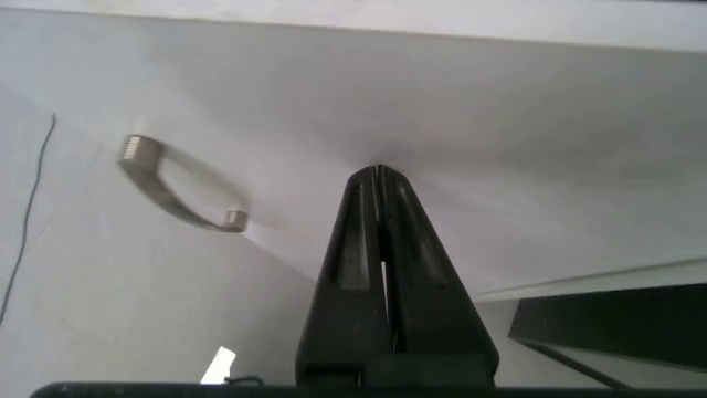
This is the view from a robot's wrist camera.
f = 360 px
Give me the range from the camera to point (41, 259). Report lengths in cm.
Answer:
~102.3 centimeters
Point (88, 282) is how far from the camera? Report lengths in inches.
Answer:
~39.1 inches
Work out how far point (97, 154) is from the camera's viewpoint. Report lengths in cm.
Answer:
~106.6 centimeters
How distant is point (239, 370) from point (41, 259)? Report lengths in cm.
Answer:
~67.0 centimeters
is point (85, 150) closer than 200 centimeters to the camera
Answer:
yes
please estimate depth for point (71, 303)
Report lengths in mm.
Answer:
~986 millimeters
